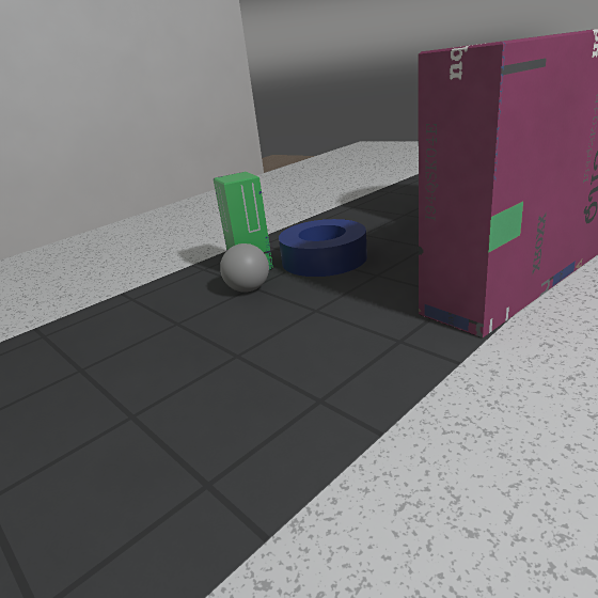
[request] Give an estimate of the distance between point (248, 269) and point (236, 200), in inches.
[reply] 2
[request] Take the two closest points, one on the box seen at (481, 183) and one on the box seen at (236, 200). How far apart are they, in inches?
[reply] 4
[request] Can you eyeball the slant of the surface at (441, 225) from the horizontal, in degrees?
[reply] 90
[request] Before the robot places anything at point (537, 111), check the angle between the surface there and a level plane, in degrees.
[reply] 90
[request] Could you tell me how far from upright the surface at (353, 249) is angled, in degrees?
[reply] 0
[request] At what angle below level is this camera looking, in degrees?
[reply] 26
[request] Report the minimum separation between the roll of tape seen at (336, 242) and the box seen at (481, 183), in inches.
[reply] 3
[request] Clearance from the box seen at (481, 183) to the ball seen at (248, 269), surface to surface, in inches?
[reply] 4
